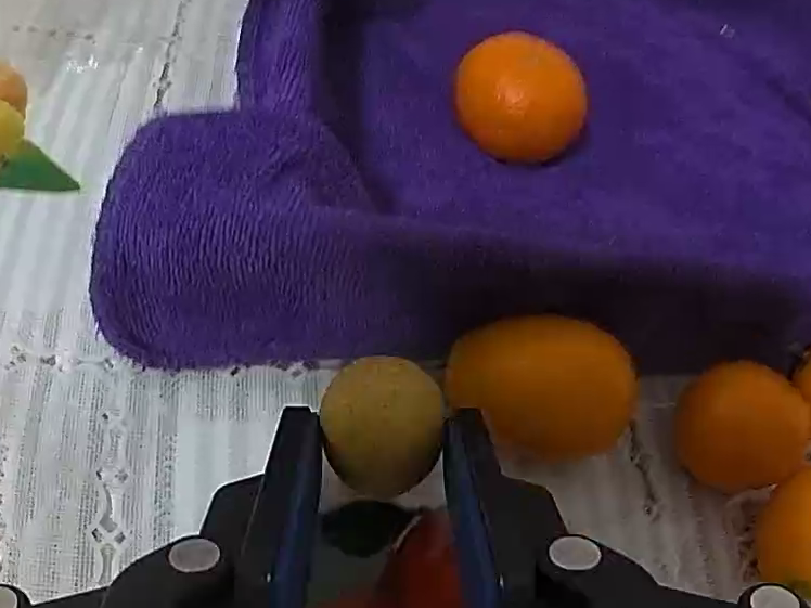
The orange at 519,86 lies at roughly 0.179m from the camera.
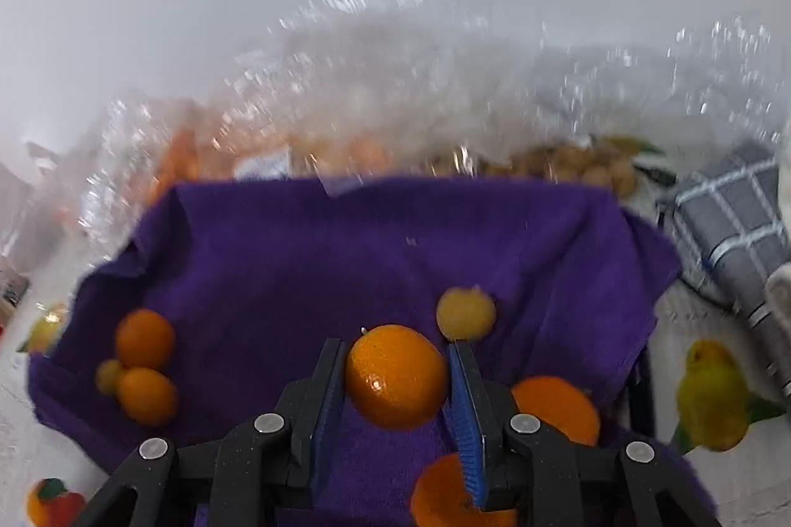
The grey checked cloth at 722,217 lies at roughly 0.165m from the camera.
